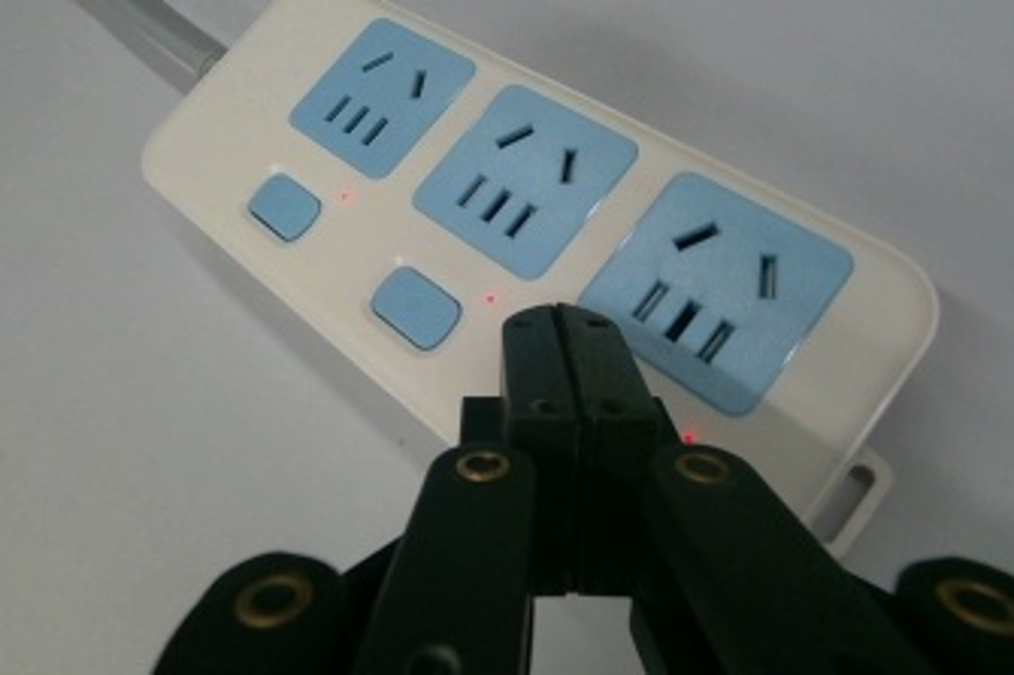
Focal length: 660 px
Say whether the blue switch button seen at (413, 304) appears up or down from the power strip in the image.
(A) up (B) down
B
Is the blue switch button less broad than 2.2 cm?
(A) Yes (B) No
A
